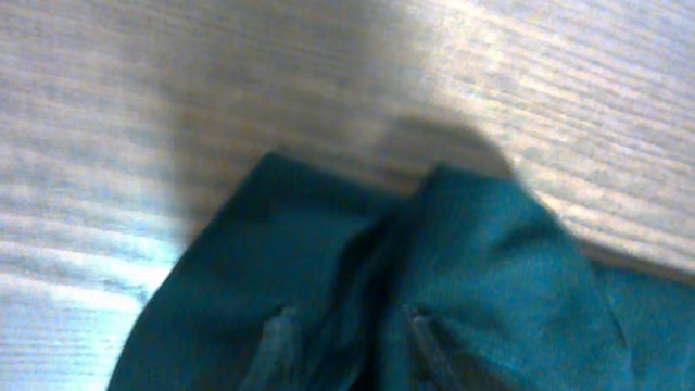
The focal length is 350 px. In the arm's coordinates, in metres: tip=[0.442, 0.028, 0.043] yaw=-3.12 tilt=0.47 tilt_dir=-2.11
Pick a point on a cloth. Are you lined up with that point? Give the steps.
Cloth: pixel (345, 287)
Going straight down, the gripper lands at: (317, 274)
Offset right in the picture: about 0.012 m
Offset up in the picture: about -0.006 m
Picture right, in the arm's axes = (cos(yaw), sin(yaw)) = (cos(-3.12), sin(-3.12)) = (-1.000, -0.022)
Picture up, in the arm's axes = (-sin(yaw), cos(yaw)) = (0.022, -1.000)
Move = offset right * picture right + offset up * picture up = 0.012 * (-1.000, -0.022) + (-0.006) * (0.022, -1.000) = (-0.012, 0.006) m
Target = tip + move = (0.442, 0.028) + (-0.012, 0.006) = (0.430, 0.034) m
Distance to move = sqrt((-0.012)^2 + 0.006^2) = 0.013 m
Lined up (within 0.02 m)? 0.013 < 0.02, so yes
